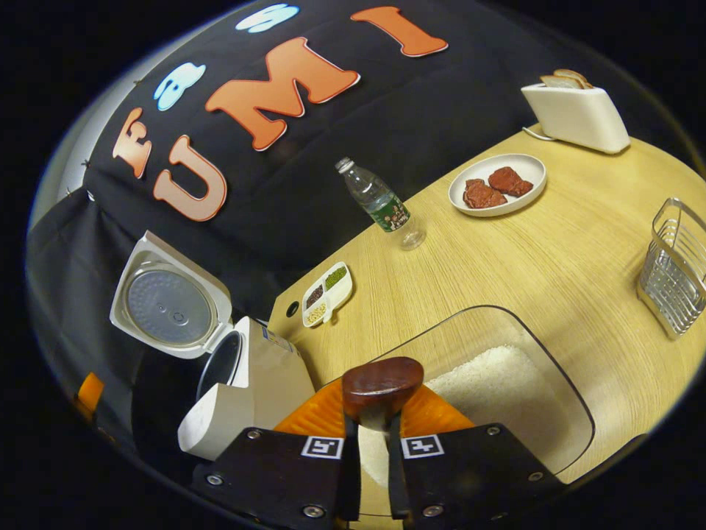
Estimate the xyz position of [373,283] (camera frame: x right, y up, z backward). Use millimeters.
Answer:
(43, -44, -506)

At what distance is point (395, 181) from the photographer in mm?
664

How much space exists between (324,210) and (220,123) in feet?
1.57

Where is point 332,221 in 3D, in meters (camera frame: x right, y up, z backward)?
(-0.071, 0.163, -0.779)

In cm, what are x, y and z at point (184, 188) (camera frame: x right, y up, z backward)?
(-59.5, 30.4, -63.7)

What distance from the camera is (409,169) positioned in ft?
2.08

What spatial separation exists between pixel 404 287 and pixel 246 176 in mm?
596

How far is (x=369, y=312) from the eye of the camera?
44.7 centimetres

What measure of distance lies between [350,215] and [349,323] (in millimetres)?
433

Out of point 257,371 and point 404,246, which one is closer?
point 257,371

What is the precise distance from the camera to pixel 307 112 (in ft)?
1.66

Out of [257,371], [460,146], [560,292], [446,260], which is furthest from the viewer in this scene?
[460,146]

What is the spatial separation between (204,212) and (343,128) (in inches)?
22.54

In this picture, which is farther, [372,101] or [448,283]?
[372,101]

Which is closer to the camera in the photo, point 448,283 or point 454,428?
point 454,428

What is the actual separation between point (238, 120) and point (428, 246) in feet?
2.10

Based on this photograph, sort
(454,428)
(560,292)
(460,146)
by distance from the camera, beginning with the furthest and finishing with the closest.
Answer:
(460,146) → (560,292) → (454,428)

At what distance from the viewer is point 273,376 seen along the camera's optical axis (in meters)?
0.29

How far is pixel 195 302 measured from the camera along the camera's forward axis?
1.317 feet

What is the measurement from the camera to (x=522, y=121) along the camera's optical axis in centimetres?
46.3

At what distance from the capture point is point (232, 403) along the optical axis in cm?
18.7

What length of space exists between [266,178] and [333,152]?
0.22 metres

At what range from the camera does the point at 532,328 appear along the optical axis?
201mm
